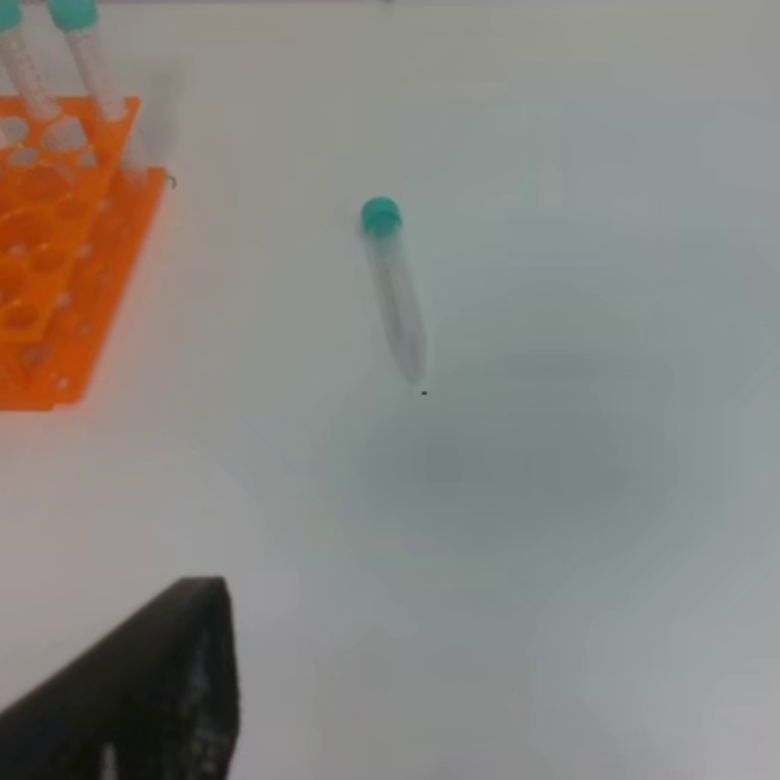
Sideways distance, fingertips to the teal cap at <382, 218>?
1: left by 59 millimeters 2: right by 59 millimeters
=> 1
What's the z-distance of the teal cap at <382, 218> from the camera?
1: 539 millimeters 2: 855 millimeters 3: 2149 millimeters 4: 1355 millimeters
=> 1
